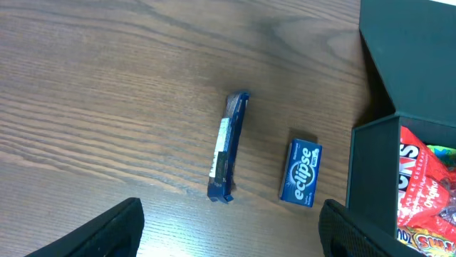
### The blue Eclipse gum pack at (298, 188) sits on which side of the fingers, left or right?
Right

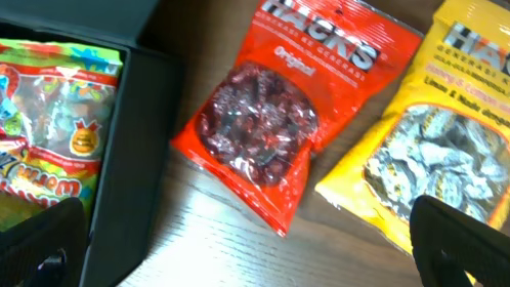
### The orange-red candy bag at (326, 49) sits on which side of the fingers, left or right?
Right

